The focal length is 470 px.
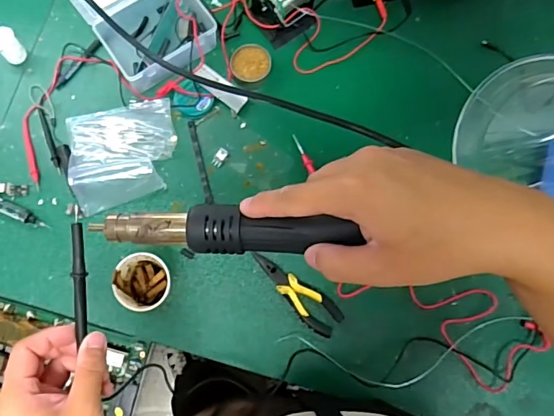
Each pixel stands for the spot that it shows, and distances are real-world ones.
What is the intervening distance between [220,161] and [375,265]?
474 millimetres

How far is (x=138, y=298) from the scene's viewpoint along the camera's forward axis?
0.653 meters

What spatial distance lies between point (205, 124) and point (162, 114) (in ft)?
0.230

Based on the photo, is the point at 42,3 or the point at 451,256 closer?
the point at 451,256

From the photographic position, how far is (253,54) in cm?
73.7

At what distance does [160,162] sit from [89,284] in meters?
0.210

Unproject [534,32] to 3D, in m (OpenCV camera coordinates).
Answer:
(0.417, -0.286, 0.809)

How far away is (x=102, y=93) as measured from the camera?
0.737 m

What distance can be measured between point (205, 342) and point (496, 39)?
0.663 meters

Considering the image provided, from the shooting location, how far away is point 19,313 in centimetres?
65.4

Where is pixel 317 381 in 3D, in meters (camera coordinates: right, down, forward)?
(0.054, 0.239, 0.665)

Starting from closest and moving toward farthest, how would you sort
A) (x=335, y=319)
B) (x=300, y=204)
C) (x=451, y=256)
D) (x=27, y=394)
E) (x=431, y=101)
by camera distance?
1. (x=451, y=256)
2. (x=300, y=204)
3. (x=27, y=394)
4. (x=335, y=319)
5. (x=431, y=101)

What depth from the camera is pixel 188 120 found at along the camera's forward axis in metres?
0.729

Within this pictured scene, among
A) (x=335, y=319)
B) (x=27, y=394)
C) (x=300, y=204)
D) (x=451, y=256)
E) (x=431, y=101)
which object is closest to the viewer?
(x=451, y=256)

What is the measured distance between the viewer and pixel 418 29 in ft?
2.566

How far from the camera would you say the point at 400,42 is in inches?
30.10

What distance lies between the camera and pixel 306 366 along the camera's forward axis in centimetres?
67.1

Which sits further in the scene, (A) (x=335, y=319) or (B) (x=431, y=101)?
(B) (x=431, y=101)

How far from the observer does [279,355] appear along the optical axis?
665 millimetres

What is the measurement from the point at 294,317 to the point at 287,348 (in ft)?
0.144

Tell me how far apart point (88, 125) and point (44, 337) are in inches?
17.50

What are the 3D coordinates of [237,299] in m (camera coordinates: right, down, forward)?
(-0.059, 0.131, 0.683)

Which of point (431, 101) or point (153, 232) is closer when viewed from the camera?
point (153, 232)
